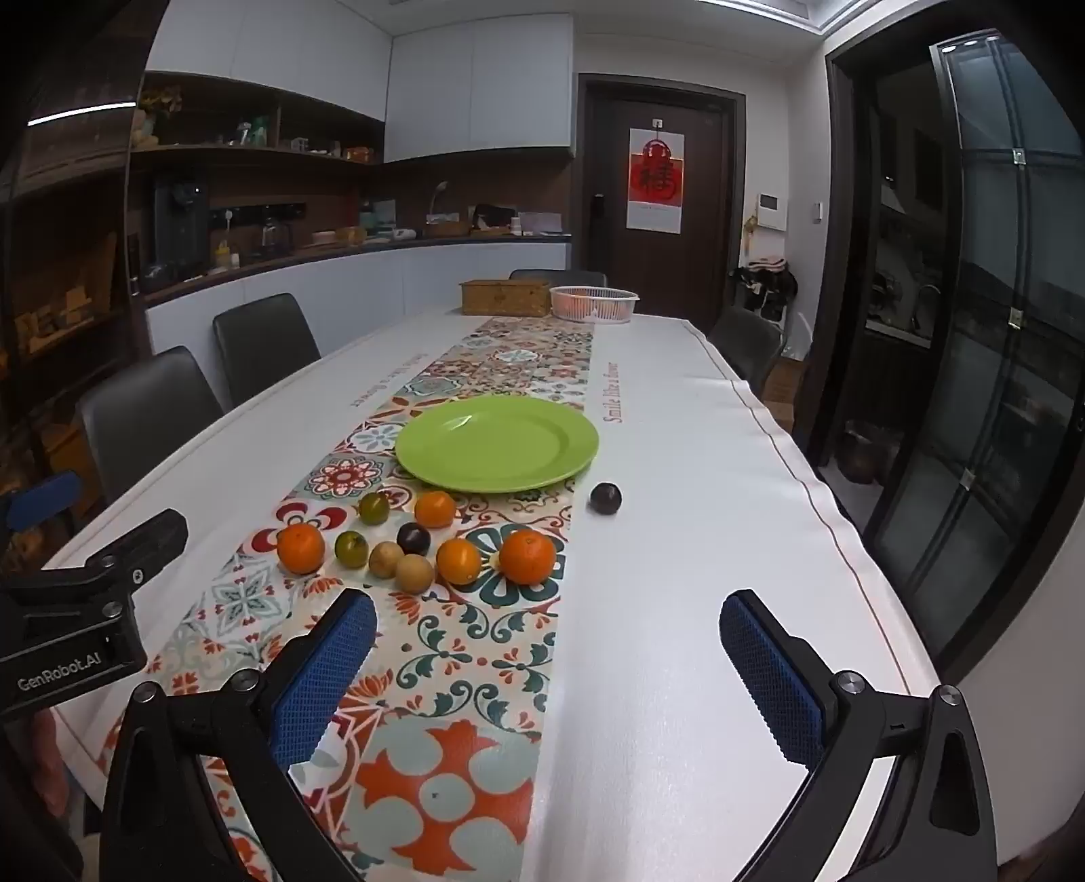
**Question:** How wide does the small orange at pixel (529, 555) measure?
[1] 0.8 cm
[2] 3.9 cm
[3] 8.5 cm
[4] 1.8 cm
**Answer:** [2]

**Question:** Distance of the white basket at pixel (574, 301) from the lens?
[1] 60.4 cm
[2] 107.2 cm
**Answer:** [2]

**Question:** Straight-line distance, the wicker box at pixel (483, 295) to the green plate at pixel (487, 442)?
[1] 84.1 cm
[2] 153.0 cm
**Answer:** [1]

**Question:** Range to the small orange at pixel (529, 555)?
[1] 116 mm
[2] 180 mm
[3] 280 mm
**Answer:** [3]

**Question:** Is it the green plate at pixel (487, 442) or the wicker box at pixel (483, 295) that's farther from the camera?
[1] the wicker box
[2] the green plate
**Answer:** [1]

